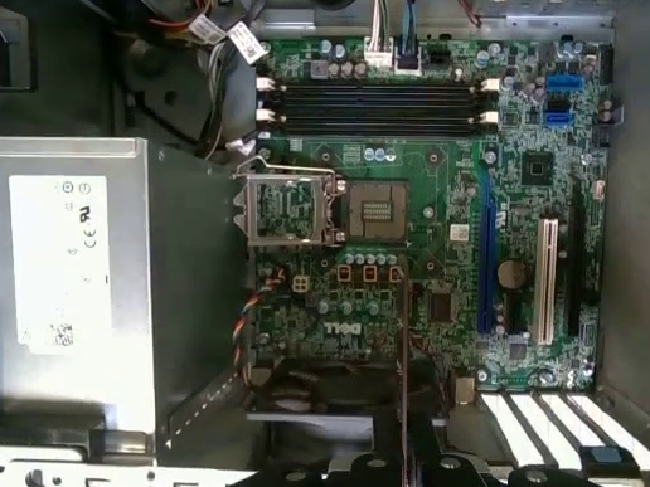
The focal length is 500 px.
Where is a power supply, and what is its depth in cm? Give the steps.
Location: (58, 282)
Endpoints: (103, 139), (103, 422)
Apparent size = 422 - 139 = 283 px
True size ≈ 12.5 cm
Depth = focal length × true size / apparent size = 500 × 12.5 / 283 = 22.1 cm
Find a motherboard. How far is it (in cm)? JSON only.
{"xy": [379, 218], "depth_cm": 35.0}
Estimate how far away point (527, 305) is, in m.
0.353
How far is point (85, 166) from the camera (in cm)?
21.2
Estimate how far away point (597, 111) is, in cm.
33.7
